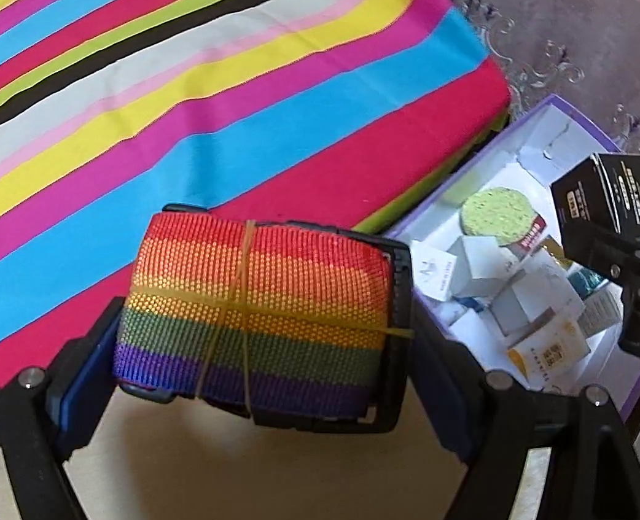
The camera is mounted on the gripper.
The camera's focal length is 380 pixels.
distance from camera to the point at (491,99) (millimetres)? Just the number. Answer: 332
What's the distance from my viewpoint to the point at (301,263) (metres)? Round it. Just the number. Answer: 0.10
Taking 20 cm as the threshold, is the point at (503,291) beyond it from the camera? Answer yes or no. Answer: Yes
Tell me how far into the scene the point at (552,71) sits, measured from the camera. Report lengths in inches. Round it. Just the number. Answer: 31
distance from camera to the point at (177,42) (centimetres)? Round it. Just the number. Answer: 33
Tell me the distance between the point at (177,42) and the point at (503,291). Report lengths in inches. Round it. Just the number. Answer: 16
